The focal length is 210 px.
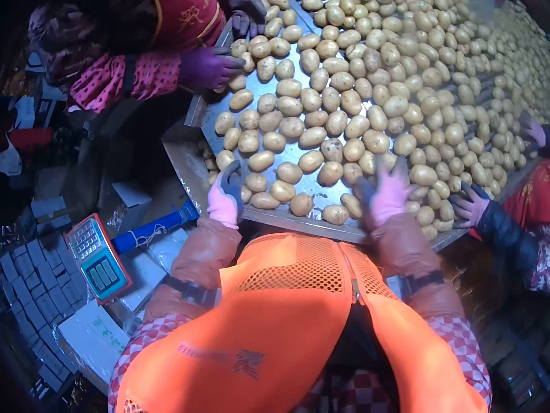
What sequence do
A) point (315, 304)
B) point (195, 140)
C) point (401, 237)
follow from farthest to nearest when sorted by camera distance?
point (195, 140) > point (401, 237) > point (315, 304)

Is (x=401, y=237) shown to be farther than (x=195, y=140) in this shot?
No

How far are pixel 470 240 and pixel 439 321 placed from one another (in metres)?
0.65

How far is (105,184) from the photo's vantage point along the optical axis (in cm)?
114.9

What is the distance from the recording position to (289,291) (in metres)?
0.23

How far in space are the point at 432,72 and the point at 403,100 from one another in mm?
157

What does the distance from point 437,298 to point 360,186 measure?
312 millimetres

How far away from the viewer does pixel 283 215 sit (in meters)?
0.52

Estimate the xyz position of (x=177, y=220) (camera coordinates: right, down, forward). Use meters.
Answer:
(-0.480, 0.071, 0.963)

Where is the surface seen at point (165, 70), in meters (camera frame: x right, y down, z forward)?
(-0.232, -0.275, 0.325)

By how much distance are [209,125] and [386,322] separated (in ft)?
1.91

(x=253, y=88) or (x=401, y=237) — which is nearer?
(x=401, y=237)

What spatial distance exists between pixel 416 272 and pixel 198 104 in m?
0.63

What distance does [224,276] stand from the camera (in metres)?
0.37

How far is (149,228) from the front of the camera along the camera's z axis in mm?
722

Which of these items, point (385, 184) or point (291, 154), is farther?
point (291, 154)

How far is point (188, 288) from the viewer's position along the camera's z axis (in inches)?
13.57

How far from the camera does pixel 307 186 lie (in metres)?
0.54

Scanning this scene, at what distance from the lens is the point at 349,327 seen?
6.59 inches

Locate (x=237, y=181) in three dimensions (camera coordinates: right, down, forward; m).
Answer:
(-0.082, -0.055, 0.459)

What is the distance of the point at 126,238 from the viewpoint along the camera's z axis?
616 mm

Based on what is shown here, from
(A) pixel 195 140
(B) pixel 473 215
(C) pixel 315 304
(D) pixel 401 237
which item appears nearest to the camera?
(C) pixel 315 304

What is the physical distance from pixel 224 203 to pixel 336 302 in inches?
11.69
